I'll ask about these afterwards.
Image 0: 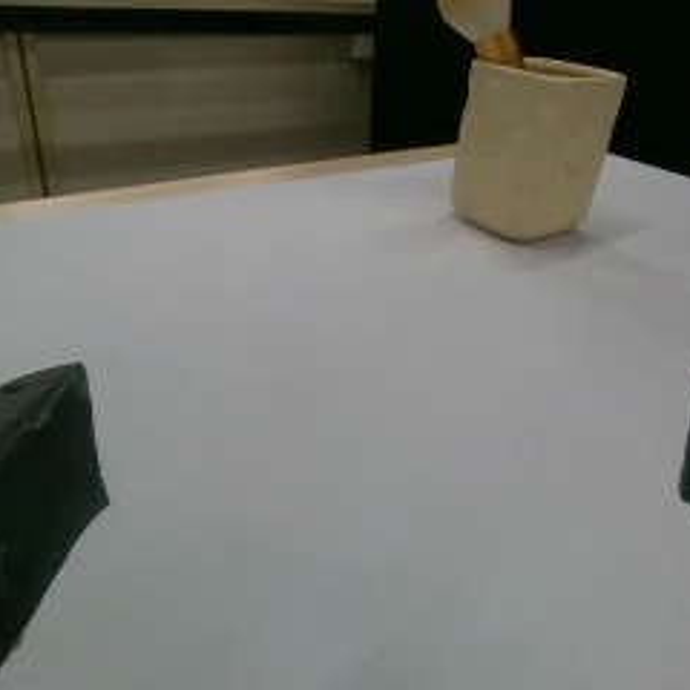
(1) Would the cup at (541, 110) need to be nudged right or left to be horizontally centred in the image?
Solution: Left
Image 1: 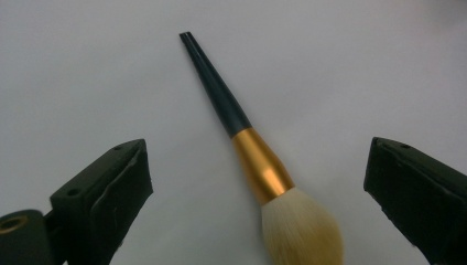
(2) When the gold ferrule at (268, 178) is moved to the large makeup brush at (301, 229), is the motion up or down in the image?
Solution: Down
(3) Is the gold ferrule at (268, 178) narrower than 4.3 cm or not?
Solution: Yes
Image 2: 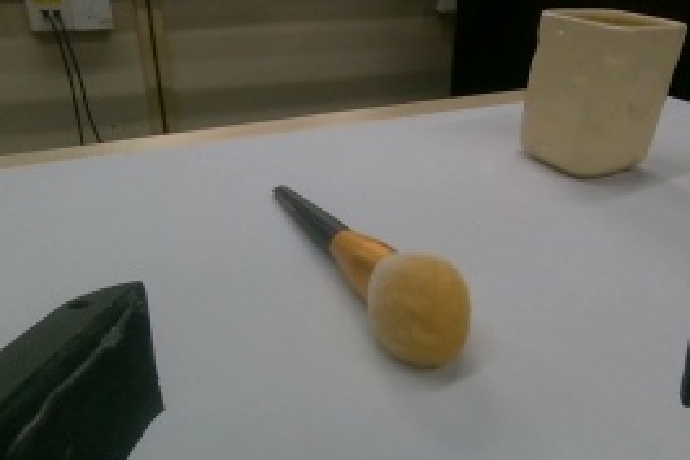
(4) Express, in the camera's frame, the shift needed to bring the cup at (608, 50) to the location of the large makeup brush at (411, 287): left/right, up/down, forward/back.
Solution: Left: 14.4 cm, down: 15.2 cm and back: 14.7 cm
